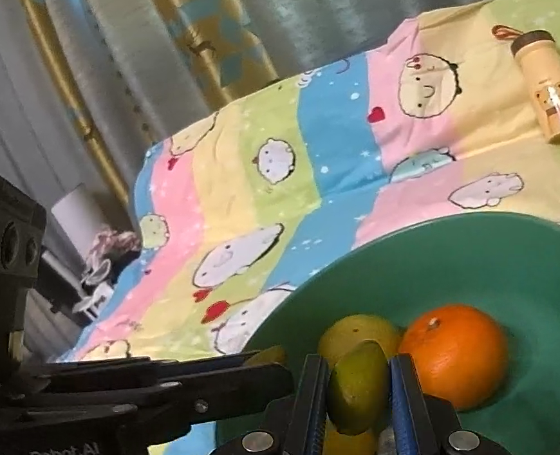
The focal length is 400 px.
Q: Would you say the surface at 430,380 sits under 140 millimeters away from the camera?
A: no
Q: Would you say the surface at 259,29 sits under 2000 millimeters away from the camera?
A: yes
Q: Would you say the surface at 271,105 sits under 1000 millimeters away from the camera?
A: yes
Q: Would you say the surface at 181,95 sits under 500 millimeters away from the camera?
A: no
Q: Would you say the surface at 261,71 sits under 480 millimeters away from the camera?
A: no
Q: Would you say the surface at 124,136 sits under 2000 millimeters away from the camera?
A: yes
